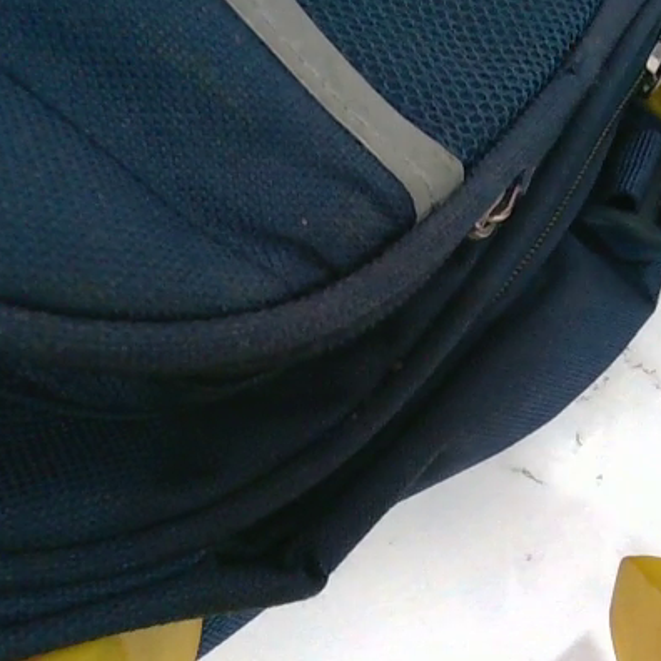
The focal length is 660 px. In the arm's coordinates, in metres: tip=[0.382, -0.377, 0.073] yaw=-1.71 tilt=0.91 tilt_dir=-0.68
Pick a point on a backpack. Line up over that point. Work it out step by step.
Backpack: pixel (237, 261)
Where the gripper would land: (260, 569)
Error right in the image ≈ -0.035 m
Error up in the image ≈ 0.034 m
Image right, in the arm's axes = (cos(yaw), sin(yaw)) = (cos(-1.71), sin(-1.71)) = (-0.139, -0.990)
Image up, in the arm's axes = (-sin(yaw), cos(yaw)) = (0.990, -0.139)
Move = error right × image right + error up × image up = -0.035 × (-0.139, -0.990) + 0.034 × (0.990, -0.139) = (0.039, 0.030) m
Target = tip + move = (0.382, -0.377) + (0.039, 0.030) = (0.421, -0.347) m
Length of the move = √(0.039² + 0.030²) = 0.049 m
Already lined up (within 0.02 m)? 0.049 ≥ 0.02, so no
